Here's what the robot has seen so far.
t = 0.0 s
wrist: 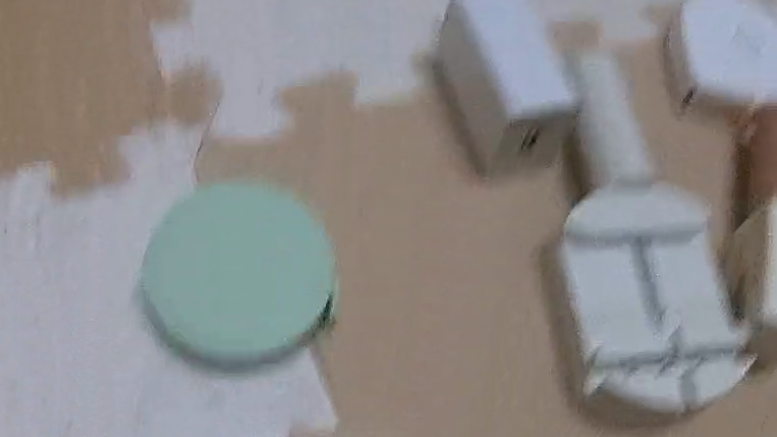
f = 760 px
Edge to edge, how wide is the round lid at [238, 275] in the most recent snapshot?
Roughly 5.2 centimeters
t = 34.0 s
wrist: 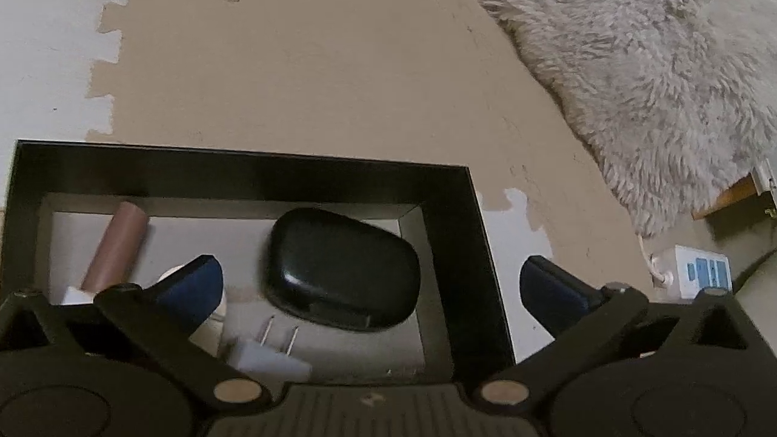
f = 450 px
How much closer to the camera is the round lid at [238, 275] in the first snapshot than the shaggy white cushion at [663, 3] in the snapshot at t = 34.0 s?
11.1 centimeters
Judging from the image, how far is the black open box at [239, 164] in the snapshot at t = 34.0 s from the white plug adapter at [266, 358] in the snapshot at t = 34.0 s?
Roughly 8.3 centimeters
